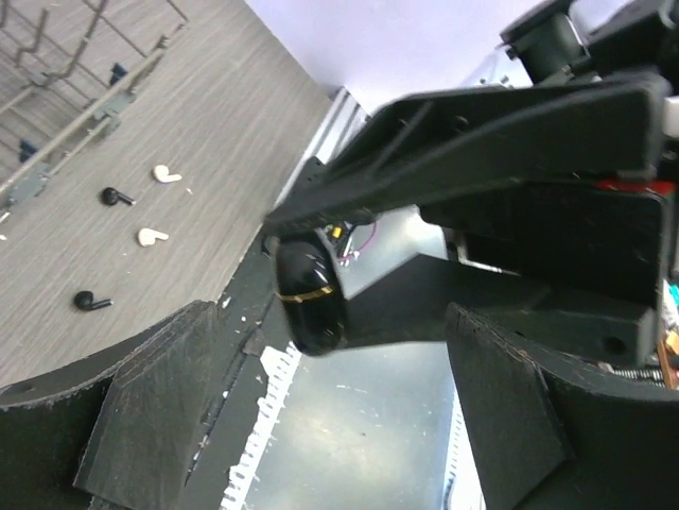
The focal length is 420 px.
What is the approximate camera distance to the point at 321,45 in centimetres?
72.5

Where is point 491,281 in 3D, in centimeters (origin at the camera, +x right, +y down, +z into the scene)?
(6.1, 1.0, 16.7)

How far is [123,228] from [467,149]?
0.39 m

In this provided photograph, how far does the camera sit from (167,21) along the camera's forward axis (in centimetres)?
53.4

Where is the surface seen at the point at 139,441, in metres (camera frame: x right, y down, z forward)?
(-0.044, 0.040, 0.090)

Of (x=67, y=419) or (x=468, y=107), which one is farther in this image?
(x=468, y=107)

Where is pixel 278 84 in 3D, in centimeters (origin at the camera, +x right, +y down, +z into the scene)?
(-9.8, -27.2, 65.5)

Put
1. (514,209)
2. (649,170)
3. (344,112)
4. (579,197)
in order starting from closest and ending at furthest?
(649,170) < (579,197) < (514,209) < (344,112)

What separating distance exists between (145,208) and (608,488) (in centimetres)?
46.0

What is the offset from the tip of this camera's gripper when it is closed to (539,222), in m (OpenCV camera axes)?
(0.077, -0.031, 0.003)

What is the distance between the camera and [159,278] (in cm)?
43.0

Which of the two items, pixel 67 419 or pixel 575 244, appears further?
pixel 575 244

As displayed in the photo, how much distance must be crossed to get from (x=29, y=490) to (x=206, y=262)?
425 millimetres

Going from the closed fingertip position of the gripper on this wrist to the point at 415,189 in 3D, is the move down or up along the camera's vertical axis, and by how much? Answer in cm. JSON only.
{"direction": "up", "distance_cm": 4.0}

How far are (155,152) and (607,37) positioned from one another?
431 millimetres

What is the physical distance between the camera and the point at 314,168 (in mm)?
649

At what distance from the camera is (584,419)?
66 mm

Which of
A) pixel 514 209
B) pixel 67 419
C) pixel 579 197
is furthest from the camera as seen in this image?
pixel 514 209

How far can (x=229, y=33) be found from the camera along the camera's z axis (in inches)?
24.08

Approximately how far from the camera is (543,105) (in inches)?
4.68

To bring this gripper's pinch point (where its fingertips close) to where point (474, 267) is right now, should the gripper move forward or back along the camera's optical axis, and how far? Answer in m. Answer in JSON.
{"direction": "forward", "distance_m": 0.030}

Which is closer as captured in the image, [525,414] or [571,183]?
[525,414]

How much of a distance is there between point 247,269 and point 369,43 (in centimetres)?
45.6

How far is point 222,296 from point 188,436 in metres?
0.37

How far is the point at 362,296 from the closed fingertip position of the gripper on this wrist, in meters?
0.03

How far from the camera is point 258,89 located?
0.62 meters

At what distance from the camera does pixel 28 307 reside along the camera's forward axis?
343 millimetres
